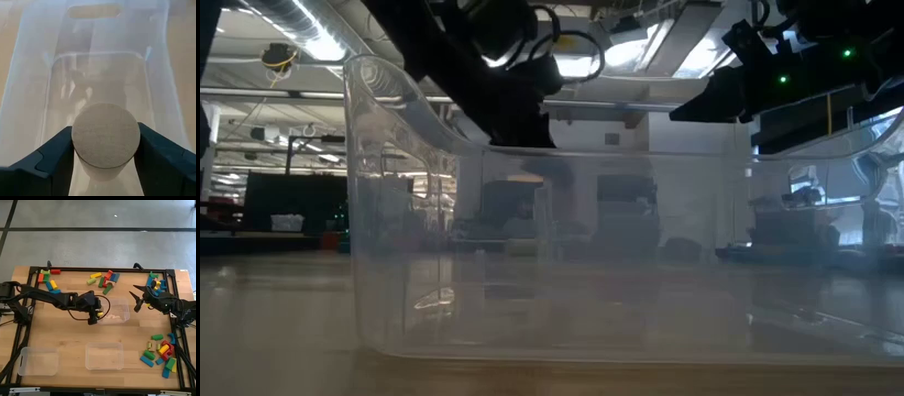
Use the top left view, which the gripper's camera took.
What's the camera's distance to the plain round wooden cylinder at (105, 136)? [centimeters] 8.6 centimeters
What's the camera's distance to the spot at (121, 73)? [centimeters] 25.5 centimeters
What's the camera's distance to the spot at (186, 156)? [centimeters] 7.1 centimeters
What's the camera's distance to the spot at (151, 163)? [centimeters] 8.0 centimeters
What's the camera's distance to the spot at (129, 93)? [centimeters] 24.1 centimeters
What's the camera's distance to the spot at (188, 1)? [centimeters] 31.2 centimeters
